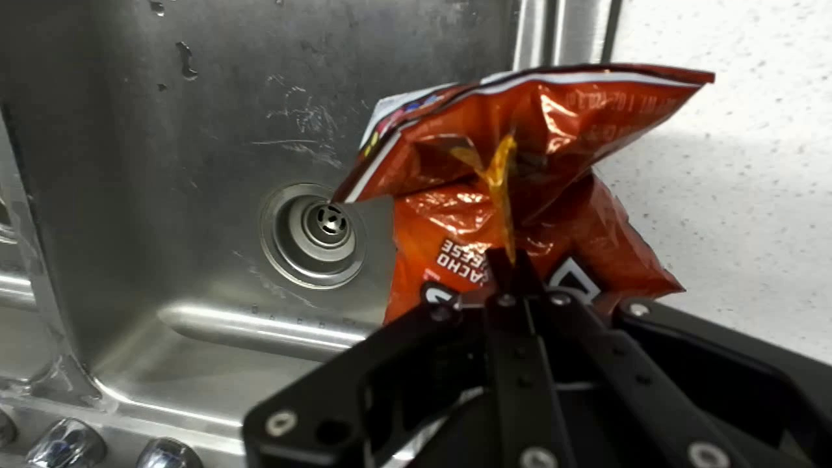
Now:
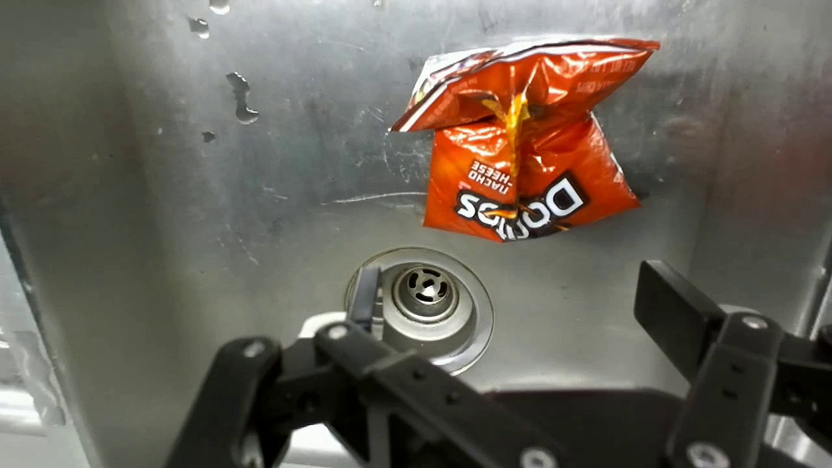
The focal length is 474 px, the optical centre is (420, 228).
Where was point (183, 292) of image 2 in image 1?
[140, 204]
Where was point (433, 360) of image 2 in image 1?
[326, 273]
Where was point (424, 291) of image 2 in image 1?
[327, 224]
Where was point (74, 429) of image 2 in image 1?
[50, 279]
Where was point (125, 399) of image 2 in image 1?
[89, 270]
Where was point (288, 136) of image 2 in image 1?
[218, 91]
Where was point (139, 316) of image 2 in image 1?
[103, 214]
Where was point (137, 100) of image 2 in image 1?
[111, 56]
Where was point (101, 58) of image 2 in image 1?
[85, 24]
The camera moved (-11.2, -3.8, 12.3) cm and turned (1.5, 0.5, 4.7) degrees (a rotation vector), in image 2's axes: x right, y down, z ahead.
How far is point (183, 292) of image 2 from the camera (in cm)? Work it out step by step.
In image 1: (140, 204)
Lens distortion: small
Without the rotation = (140, 204) rotated by (-1.5, -0.5, -4.7) degrees = (134, 240)
Disparity in y = 240 - 292 = -52 px
Pixels from centre = 240 - 228 = 12 px
Depth = (focal length × move down - pixels from centre × move ahead) / disparity = (474 × (-3.8) - 12 × 12.3) / (-52) = (-1801.2 - 147.6) / (-52) = -1948.8 / (-52) = 37.5 cm
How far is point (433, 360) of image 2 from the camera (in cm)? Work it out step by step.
In image 1: (326, 273)
Lens distortion: small
Without the rotation = (326, 273) rotated by (-1.5, -0.5, -4.7) degrees = (326, 293)
Disparity in x = 326 - 433 = -107 px
Pixels from centre = 326 - 420 = -94 px
Depth = (focal length × move right - pixels from centre × move ahead) / disparity = (474 × (-11.2) - (-94) × 12.3) / (-107) = (-5308.8 - (-1156.2)) / (-107) = -4152.6 / (-107) = 38.8 cm
